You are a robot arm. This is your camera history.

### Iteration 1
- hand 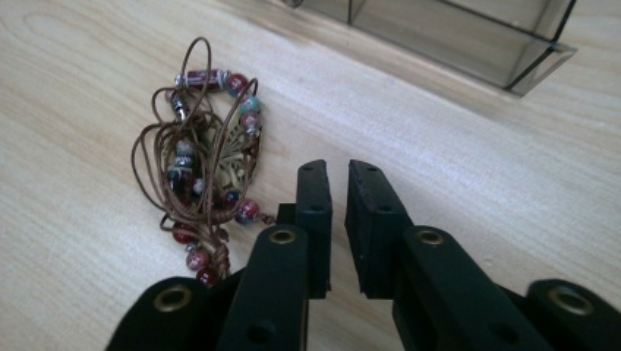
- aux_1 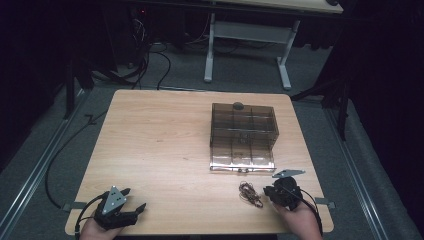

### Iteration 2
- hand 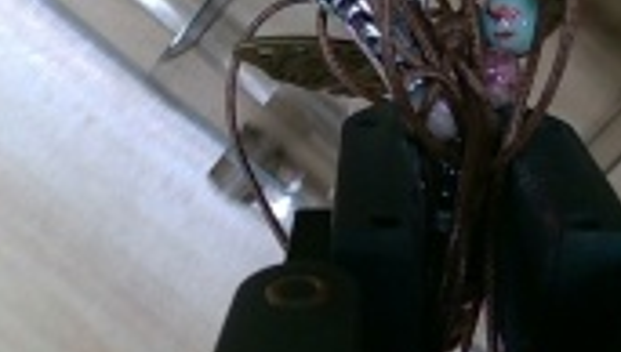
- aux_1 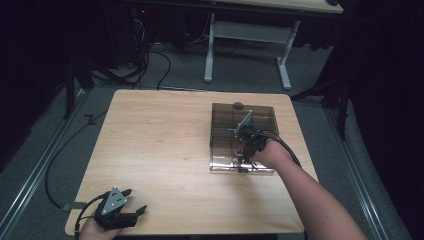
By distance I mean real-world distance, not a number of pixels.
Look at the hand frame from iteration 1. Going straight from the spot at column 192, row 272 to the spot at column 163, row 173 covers 4.0 cm.
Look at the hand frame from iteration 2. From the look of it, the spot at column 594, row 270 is 7.5 cm from the camera.
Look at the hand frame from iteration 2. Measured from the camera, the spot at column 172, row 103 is 15.8 cm away.
